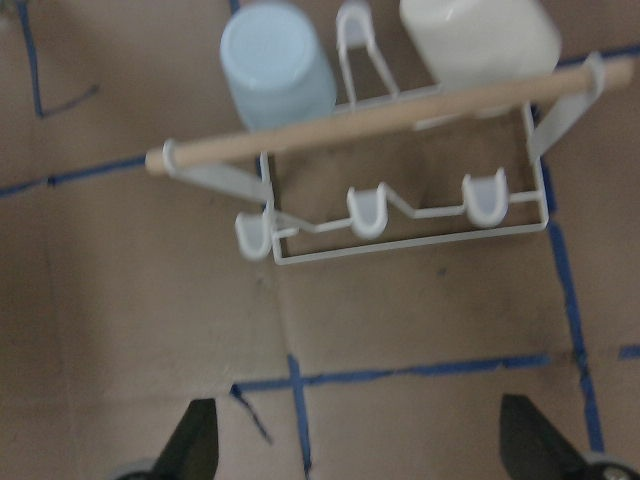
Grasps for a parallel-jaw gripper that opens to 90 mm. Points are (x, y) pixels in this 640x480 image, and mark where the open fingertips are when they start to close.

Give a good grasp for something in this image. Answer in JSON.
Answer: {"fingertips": [[350, 228], [404, 203]]}

